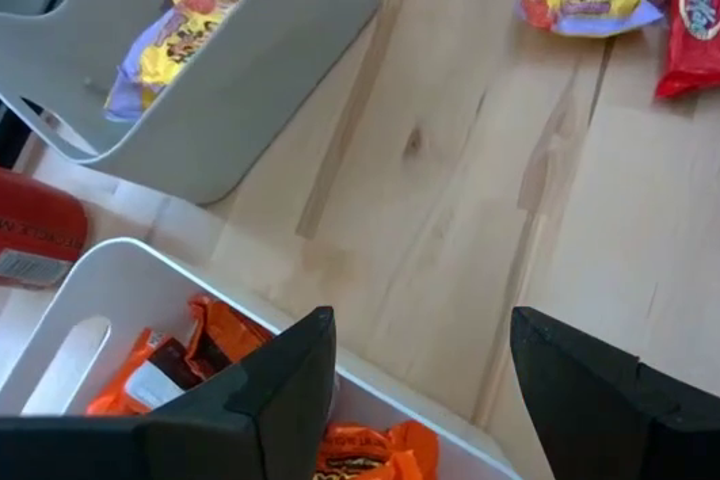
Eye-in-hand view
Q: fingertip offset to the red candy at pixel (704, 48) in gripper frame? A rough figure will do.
5 in to the right, then 3 in up, then 5 in forward

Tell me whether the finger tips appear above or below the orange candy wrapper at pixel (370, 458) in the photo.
Above

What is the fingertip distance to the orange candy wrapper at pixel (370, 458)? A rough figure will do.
Roughly 4 in

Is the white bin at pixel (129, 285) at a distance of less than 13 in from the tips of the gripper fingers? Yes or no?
Yes

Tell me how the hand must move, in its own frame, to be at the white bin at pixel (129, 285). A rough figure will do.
5 in to the left, then 1 in down, then 3 in forward

